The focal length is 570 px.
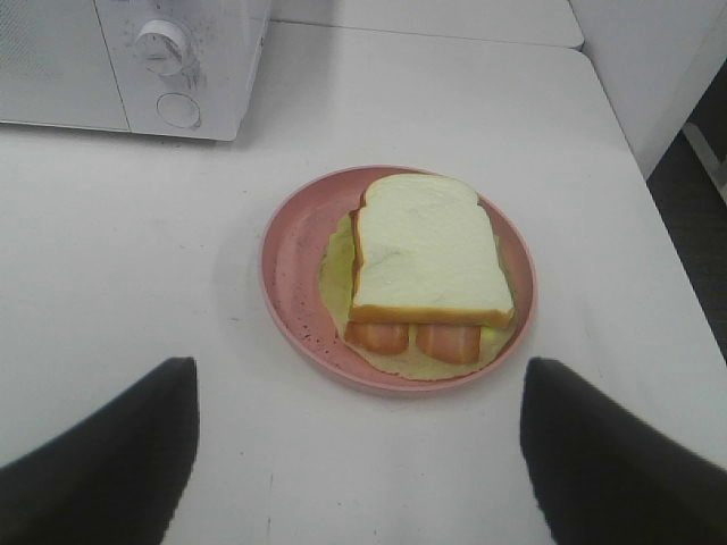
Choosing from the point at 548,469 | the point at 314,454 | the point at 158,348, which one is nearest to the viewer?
the point at 548,469

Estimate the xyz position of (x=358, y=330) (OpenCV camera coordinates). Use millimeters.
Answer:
(-4, 54, 384)

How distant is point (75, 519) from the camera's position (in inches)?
2.73

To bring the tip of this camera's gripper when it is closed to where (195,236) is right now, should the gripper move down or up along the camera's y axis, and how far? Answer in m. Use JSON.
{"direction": "up", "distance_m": 0.043}

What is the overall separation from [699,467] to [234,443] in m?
0.32

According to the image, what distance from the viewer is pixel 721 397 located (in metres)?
0.41

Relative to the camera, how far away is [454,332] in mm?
382

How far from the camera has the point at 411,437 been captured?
1.211 ft

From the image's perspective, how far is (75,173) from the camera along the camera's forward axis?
0.49m

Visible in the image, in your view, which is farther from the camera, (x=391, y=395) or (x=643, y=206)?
(x=643, y=206)

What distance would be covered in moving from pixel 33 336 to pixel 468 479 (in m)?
0.30

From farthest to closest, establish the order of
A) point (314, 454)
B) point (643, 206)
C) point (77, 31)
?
point (643, 206), point (77, 31), point (314, 454)

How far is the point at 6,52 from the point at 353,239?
0.31 meters

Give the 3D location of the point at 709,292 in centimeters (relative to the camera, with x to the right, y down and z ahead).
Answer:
(86.5, 10.4, 143.7)

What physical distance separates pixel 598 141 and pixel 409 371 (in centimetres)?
35.8

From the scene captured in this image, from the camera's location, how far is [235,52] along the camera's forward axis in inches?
18.59

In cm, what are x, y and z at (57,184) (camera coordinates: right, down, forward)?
(-25.9, -5.6, 48.4)

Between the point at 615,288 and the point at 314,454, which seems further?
the point at 615,288

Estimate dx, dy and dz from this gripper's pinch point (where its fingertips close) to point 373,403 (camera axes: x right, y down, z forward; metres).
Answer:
(0.006, 0.071, 0.261)

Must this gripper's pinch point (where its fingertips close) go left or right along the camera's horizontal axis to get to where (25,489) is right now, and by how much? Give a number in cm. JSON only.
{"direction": "left", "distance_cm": 4.1}

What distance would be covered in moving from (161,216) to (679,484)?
0.45 metres

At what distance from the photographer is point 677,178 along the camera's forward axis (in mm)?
1725

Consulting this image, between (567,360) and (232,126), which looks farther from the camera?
(232,126)

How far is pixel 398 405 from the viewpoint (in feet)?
1.25

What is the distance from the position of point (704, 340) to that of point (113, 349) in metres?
0.44

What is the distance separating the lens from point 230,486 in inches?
13.41

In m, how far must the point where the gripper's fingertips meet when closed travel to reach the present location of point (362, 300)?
0.25
